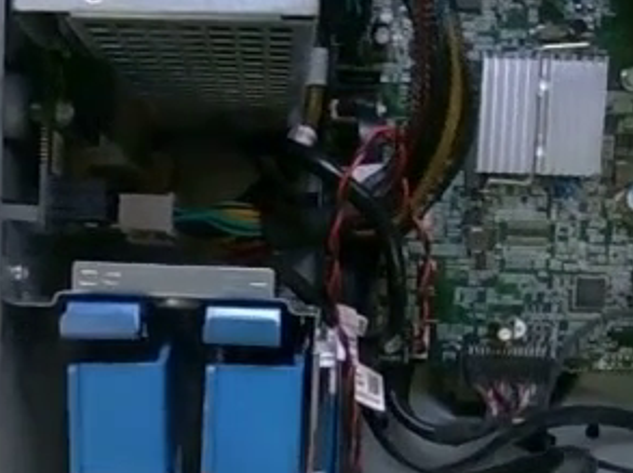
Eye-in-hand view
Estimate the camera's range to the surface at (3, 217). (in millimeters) Close to 175 mm.
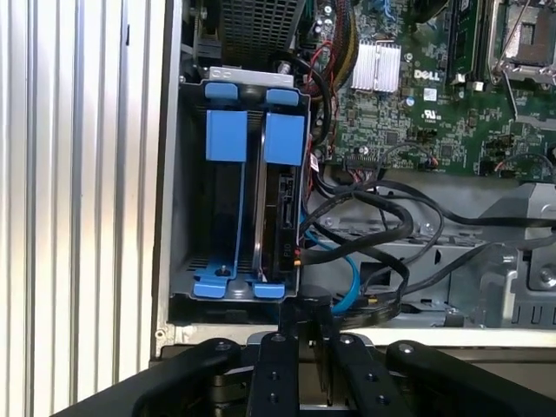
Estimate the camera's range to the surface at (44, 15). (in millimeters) Close to 302 mm.
